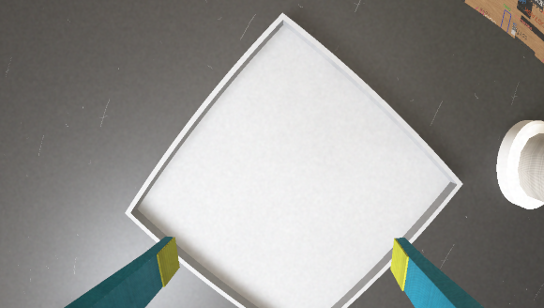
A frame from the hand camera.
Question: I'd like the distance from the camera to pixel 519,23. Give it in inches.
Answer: About 31 in.

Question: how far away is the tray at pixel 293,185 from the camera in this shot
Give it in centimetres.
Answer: About 25 cm.

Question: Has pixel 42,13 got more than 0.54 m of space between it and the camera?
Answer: No.

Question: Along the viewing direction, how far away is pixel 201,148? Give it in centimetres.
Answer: About 25 cm.

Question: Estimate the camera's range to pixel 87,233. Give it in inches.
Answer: About 11 in.

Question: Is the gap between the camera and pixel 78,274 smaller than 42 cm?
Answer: Yes.

